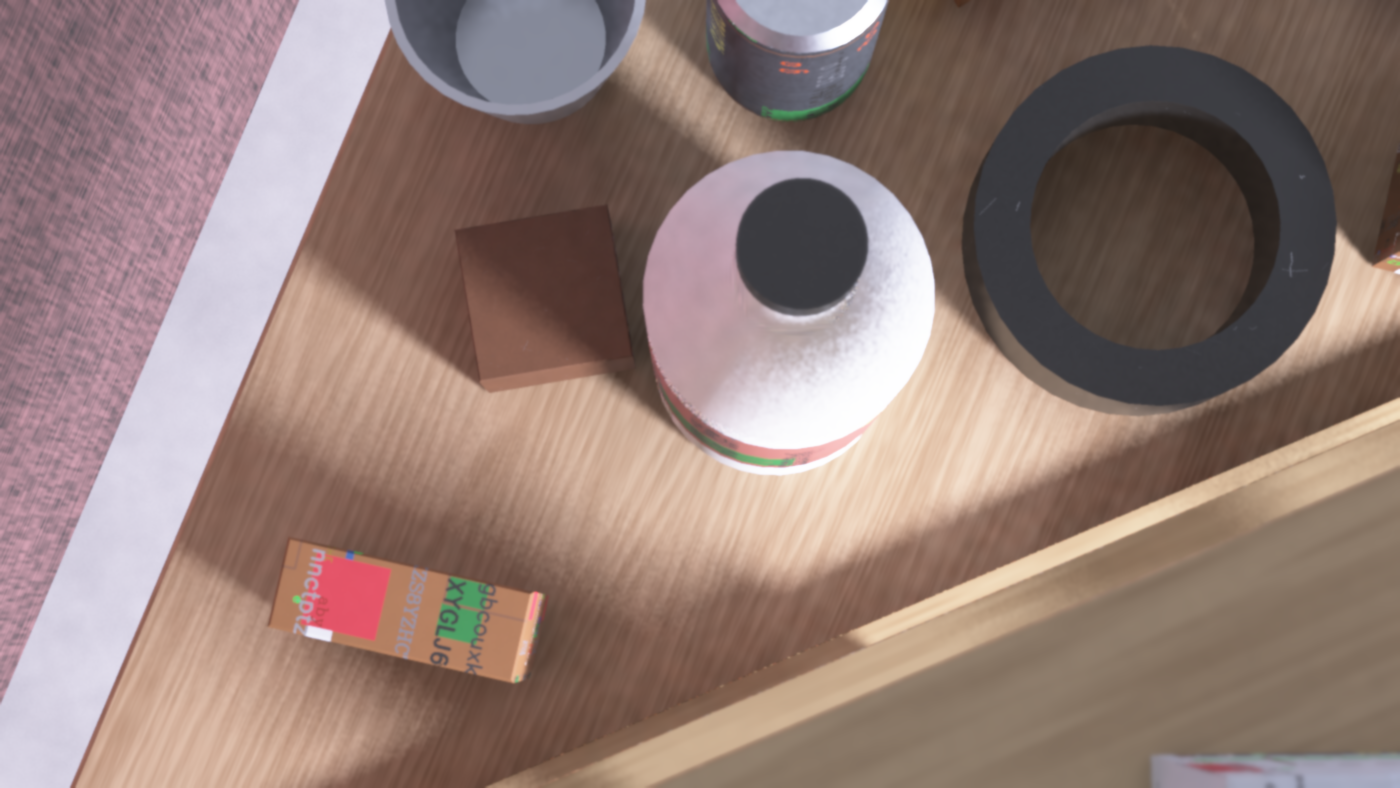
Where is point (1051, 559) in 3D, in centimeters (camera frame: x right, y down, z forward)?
(10.9, 5.2, 102.9)

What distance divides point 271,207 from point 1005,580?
1.03 metres

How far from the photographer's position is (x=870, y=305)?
81.9 cm

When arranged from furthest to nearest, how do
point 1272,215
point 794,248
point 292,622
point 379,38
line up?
point 379,38 → point 1272,215 → point 292,622 → point 794,248

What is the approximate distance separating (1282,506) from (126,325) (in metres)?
1.21

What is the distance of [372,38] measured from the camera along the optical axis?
6.511 feet

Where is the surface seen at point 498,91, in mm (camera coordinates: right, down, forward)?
(-64, -96, 1048)

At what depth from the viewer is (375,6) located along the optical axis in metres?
1.99

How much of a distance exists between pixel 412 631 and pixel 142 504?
104.9 centimetres

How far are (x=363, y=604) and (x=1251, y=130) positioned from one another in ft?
1.00

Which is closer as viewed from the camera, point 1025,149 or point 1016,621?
point 1016,621

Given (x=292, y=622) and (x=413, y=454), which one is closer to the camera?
(x=292, y=622)

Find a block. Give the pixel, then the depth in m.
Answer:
(545, 299), 1.000 m

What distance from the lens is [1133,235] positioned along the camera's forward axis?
1049mm

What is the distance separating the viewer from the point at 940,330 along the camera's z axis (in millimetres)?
1046

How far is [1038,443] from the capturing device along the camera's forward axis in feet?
3.42

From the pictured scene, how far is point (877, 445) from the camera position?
1.04 metres

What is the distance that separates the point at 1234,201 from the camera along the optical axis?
1.05m
